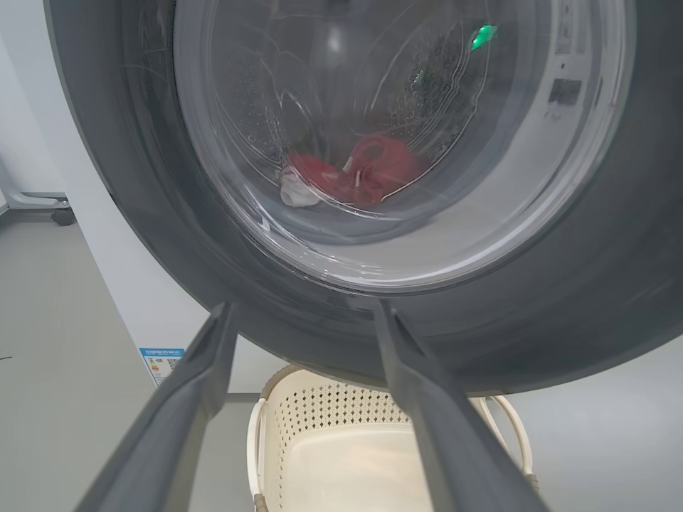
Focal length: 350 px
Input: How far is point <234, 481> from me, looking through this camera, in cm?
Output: 39.9
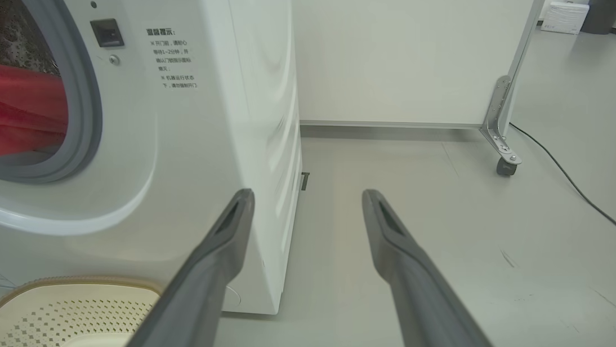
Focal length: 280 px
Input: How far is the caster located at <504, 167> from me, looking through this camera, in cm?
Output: 76.8
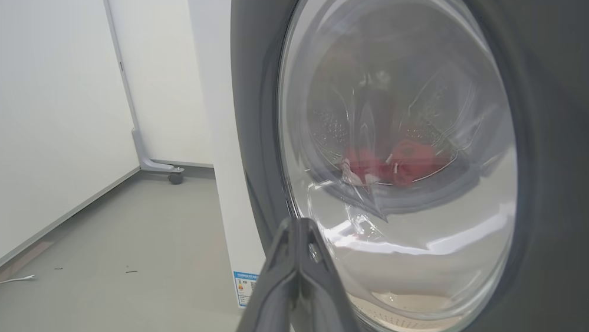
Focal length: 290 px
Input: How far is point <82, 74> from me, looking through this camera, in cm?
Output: 93.1
